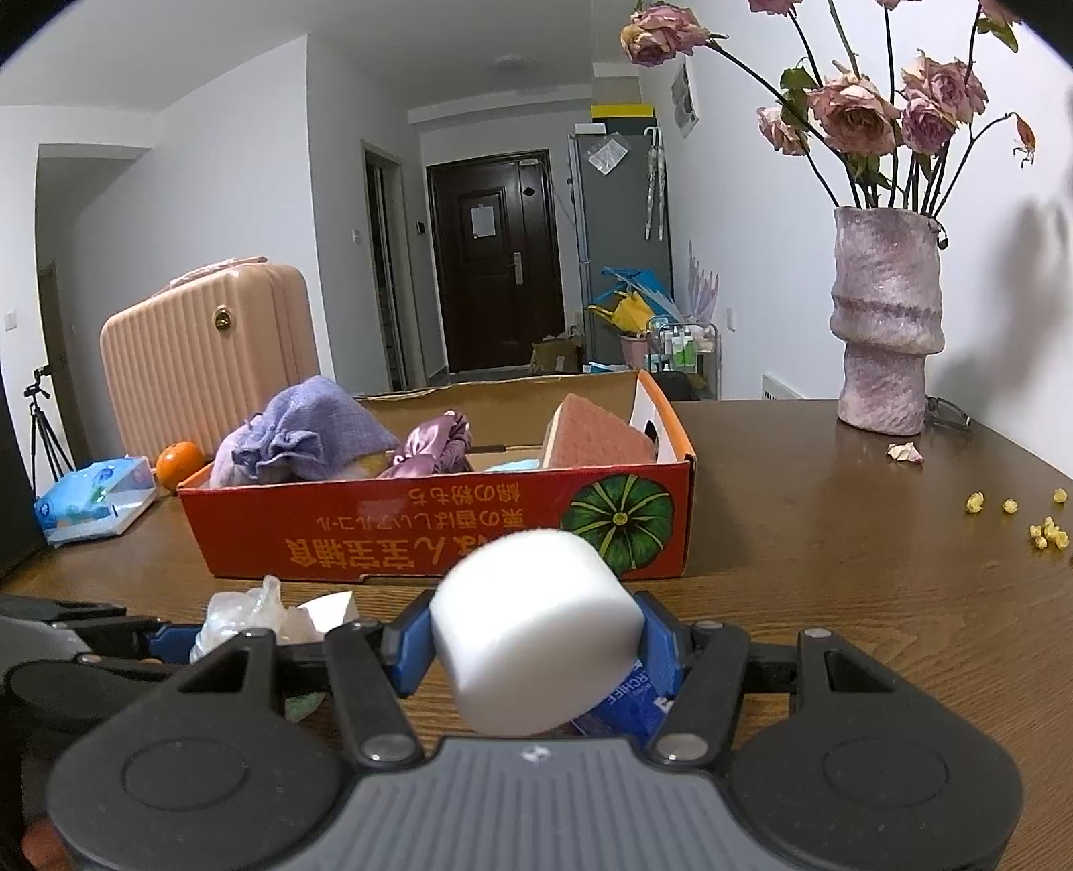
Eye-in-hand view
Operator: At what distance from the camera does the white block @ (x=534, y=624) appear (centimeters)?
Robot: 10.5 centimeters
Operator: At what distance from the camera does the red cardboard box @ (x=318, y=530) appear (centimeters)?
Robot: 27.1 centimeters
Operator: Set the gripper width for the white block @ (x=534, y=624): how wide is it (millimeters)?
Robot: 45 millimeters
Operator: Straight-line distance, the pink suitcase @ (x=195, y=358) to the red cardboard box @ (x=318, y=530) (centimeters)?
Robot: 38.9 centimeters
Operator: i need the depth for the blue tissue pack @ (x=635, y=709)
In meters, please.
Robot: 0.147 meters
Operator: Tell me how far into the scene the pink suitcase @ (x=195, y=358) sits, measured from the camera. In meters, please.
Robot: 0.477 meters
